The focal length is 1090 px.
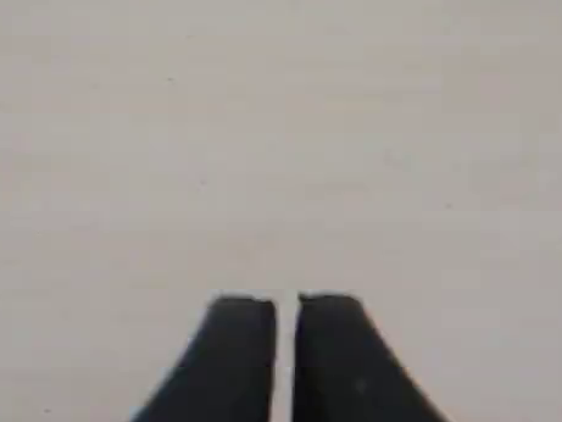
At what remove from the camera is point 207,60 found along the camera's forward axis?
0.56 metres

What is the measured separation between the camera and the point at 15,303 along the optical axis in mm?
399

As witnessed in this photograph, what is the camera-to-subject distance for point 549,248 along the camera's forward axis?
44.3cm

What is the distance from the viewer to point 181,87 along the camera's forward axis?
0.54 m

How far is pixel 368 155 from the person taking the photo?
492mm

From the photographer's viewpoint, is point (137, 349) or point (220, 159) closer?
point (137, 349)

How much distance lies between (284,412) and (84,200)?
0.35 metres

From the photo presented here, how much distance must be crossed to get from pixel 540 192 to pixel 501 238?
0.138 ft

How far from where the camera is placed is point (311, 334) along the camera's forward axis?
0.351 ft

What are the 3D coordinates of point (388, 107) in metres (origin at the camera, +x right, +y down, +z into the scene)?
(0.052, -0.050, 0.528)

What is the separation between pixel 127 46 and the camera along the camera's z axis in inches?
22.32

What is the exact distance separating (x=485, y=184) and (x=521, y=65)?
121 mm

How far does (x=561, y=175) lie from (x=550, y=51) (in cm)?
12.2

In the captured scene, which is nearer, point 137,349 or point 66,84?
point 137,349

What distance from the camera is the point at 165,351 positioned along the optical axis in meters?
0.38

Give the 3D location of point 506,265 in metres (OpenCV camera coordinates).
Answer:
(0.089, 0.021, 0.432)

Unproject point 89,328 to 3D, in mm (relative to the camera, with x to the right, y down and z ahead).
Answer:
(-68, 42, 390)

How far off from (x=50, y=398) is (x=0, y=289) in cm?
6.1

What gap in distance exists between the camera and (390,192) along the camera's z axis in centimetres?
46.9

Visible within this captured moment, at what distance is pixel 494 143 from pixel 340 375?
42.4 centimetres
